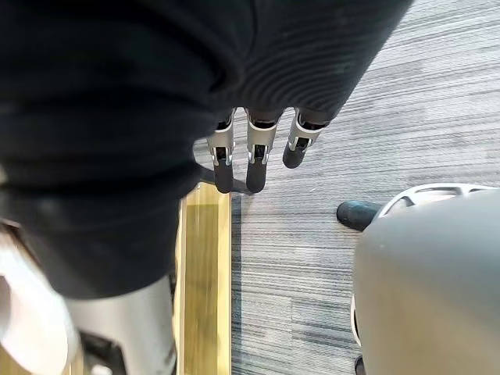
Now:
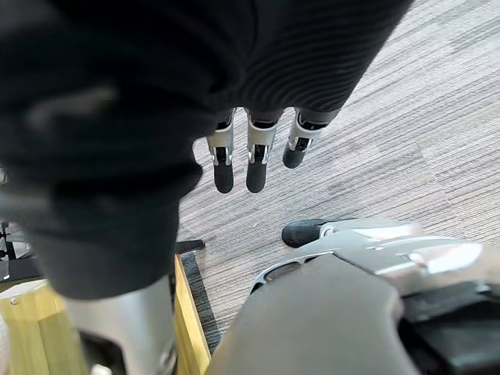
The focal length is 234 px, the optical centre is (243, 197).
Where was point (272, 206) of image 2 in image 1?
[338, 177]
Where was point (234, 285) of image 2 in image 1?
[270, 239]
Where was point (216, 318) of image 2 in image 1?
[243, 261]
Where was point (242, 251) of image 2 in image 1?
[289, 211]
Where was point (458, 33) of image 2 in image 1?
out of view
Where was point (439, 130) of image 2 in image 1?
out of view
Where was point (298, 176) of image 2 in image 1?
[380, 155]
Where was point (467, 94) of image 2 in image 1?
out of view
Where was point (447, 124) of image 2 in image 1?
out of view
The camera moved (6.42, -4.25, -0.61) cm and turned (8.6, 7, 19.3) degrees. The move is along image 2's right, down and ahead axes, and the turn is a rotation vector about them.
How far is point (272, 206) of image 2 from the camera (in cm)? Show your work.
Same point in image 1: (338, 177)
Lens distortion: small
Corrected for the turn = (338, 177) rotated by (-8.6, -7, -19.3) degrees = (300, 187)
Disparity in x = 300 − 272 = 28 px
Pixels from centre = 300 − 243 = 57 px
Depth = (focal length × move right − pixels from centre × move ahead) ÷ disparity = (234 × 6.42 − 57 × (-0.61)) ÷ 28 = (1502.28 − (-34.77)) ÷ 28 = 1537.05 ÷ 28 = 54.9 cm
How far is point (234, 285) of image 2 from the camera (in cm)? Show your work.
Same point in image 1: (270, 239)
Lens distortion: small
Corrected for the turn = (270, 239) rotated by (-8.6, -7, -19.3) degrees = (261, 268)
Disparity in x = 261 − 234 = 27 px
Pixels from centre = 261 − 243 = 18 px
Depth = (focal length × move right − pixels from centre × move ahead) ÷ disparity = (234 × 6.42 − 18 × (-0.61)) ÷ 27 = (1502.28 − (-10.98)) ÷ 27 = 1513.26 ÷ 27 = 56.0 cm
